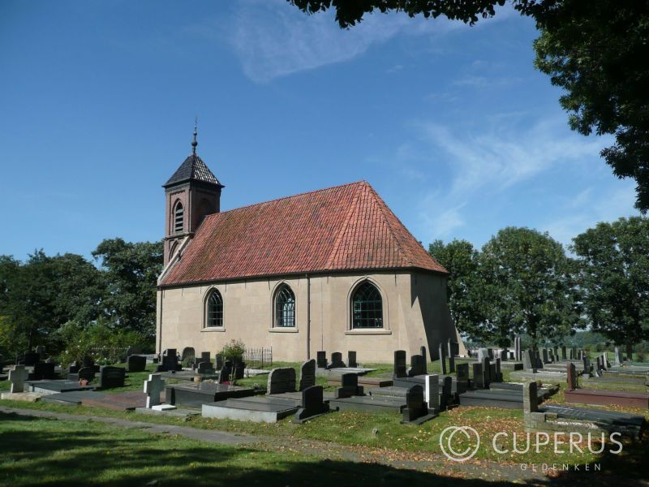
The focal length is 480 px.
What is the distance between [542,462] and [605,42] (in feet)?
34.6

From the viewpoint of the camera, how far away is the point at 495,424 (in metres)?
11.4

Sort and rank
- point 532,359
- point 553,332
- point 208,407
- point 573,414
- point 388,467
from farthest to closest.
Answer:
1. point 553,332
2. point 532,359
3. point 208,407
4. point 573,414
5. point 388,467

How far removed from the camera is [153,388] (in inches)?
578

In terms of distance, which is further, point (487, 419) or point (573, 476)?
point (487, 419)

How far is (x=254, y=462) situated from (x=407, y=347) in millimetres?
16772

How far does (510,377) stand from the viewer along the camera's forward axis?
18.9 metres

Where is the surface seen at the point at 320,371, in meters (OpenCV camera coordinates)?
(-0.19, 5.47, 20.77)

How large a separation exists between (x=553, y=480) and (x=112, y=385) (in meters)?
16.6

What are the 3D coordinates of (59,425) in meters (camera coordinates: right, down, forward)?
(-6.08, 4.18, 11.12)

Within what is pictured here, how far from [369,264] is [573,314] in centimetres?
2477

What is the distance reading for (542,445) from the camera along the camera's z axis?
9820 mm

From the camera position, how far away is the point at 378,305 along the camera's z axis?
24844 millimetres

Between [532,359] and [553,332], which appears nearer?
[532,359]

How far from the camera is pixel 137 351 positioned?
2981 cm

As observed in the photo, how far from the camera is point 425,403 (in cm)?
1283

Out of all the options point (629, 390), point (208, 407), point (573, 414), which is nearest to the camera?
point (573, 414)

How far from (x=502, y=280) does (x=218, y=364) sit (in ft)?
96.2

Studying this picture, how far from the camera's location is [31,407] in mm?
15820

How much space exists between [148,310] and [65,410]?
29.3 meters

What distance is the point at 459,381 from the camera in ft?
48.3

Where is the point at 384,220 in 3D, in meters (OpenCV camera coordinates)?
(3.25, -1.26, 26.45)
